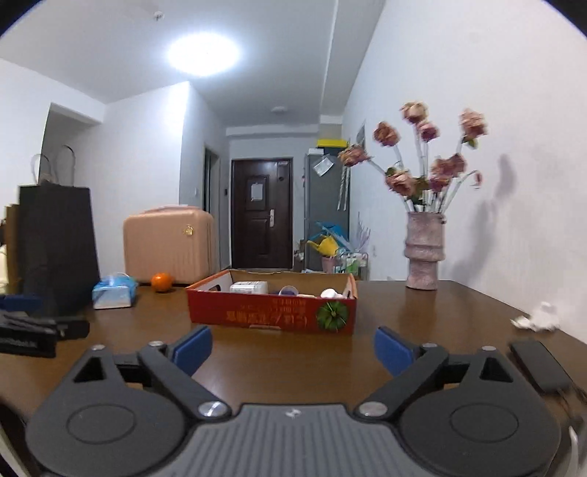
I'm trying to tell which is farther from the camera, point (x=86, y=302) or point (x=255, y=226).
=> Point (x=255, y=226).
Guess how far point (x=308, y=262) is from the lens. Round it.
=> 11 feet.
As seen in the photo, which lies farther from the camera: point (x=233, y=276) or point (x=272, y=78)?
=> Point (x=272, y=78).
Checking: how far is point (x=168, y=80) from my camera right now? Round it.
=> 8 feet.
How far off is point (x=274, y=181) from whoever took this picture? Round it.
=> 16 feet.
How far apart are point (x=233, y=276) and point (x=255, y=226) in real space, point to point? Round it.
=> 14 feet.
